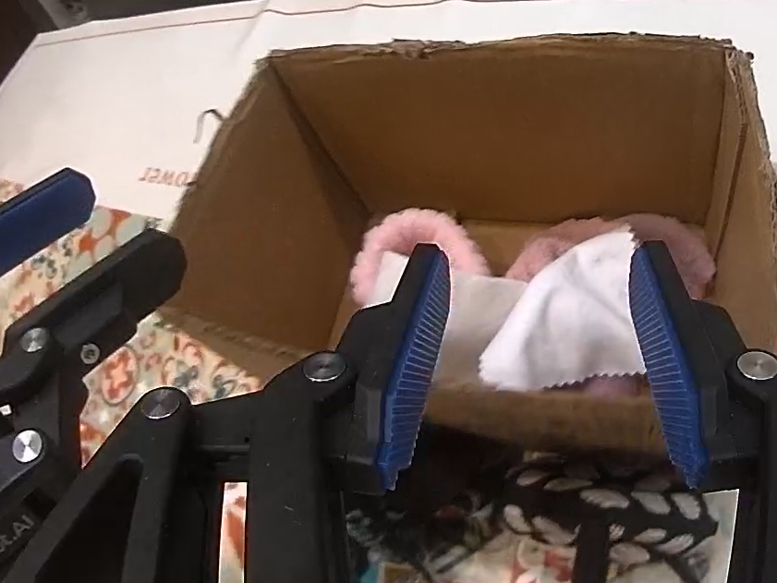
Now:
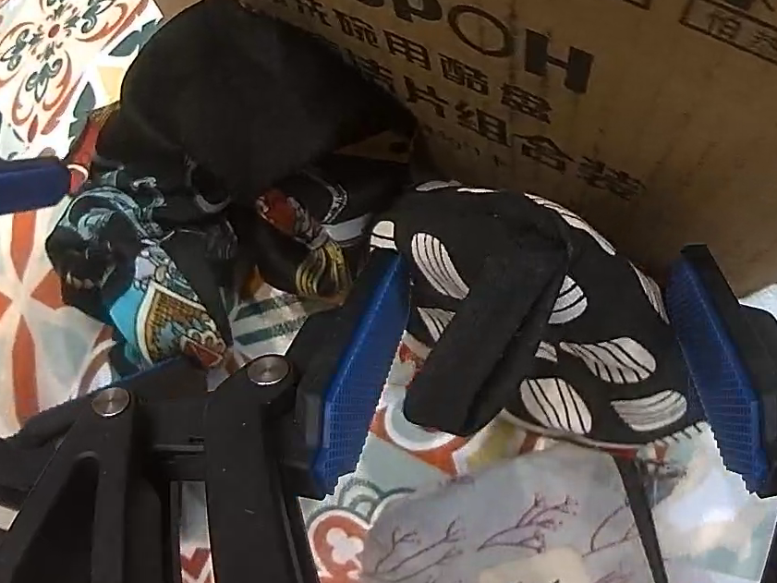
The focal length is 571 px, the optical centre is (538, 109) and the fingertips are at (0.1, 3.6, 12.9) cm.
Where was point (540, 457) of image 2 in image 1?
[627, 576]
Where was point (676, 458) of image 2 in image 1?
[703, 552]
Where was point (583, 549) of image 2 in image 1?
out of view
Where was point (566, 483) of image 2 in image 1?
out of view
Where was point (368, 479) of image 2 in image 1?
out of view
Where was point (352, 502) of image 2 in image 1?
out of view
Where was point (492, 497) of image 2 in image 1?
out of view
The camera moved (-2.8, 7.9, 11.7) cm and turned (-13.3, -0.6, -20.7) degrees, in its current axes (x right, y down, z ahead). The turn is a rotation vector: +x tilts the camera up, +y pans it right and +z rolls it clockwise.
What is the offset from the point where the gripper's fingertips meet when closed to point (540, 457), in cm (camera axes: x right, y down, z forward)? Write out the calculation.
In image 1: (627, 576)
Lens distortion: too large to triangulate
Depth ≈ 13.2 cm
Right of the camera ≈ 0.0 cm
Down from the camera ≈ 9.3 cm
From the fingertips = (right, down, depth) - fingertips = (0.0, 9.3, 13.2) - (0.1, 3.6, 12.9) = (-0.1, 5.7, 0.3) cm
If I closed now, would that point be between the fingertips? no
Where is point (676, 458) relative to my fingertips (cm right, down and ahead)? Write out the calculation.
In image 1: (703, 552)
Lens distortion: too large to triangulate
Depth ≈ 14.0 cm
Right of the camera ≈ 4.0 cm
Down from the camera ≈ 10.2 cm
From the fingertips = (right, down, depth) - fingertips = (4.0, 10.2, 14.0) - (0.1, 3.6, 12.9) = (3.9, 6.6, 1.1) cm
If I closed now, would that point be between the fingertips? no
